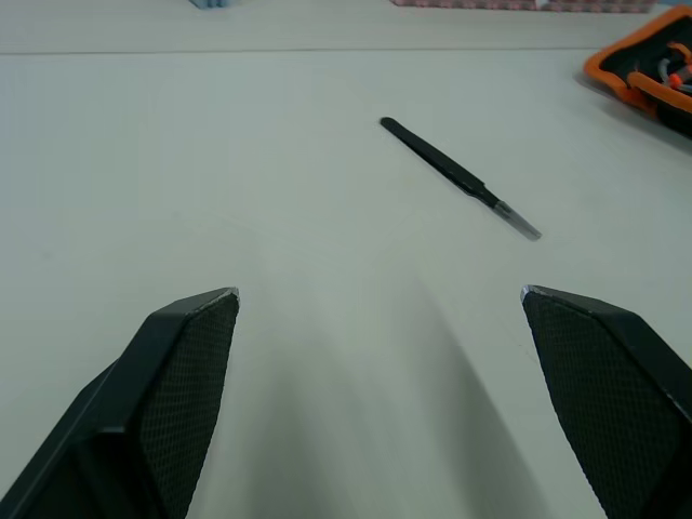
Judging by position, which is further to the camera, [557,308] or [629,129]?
[629,129]

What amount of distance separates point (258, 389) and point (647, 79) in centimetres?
28.7

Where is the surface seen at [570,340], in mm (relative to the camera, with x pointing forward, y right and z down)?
(82, 44, 16)

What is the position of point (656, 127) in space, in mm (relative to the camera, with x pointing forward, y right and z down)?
(247, 183, -78)

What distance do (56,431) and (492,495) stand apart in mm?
90

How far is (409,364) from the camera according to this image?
0.122 metres

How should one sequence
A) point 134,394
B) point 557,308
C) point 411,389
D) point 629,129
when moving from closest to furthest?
point 134,394
point 557,308
point 411,389
point 629,129

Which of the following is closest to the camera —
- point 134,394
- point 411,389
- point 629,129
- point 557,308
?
point 134,394

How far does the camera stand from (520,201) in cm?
18.3

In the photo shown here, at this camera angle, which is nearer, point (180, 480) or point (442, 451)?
point (180, 480)

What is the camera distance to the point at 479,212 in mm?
176

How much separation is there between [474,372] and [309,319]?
0.050 m

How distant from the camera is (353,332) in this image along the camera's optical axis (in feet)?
0.419

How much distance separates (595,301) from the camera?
0.083 meters

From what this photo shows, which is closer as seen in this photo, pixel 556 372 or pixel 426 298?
pixel 556 372

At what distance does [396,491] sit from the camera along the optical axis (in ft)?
0.320

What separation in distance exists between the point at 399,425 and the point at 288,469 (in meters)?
0.030

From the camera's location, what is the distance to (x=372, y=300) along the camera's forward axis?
137 millimetres

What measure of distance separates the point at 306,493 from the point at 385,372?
0.124 feet

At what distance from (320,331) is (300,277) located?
0.022 meters

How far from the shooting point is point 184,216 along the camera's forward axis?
0.155 meters

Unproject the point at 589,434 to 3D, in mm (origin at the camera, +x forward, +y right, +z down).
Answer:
(75, 44, 31)

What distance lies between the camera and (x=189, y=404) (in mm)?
72
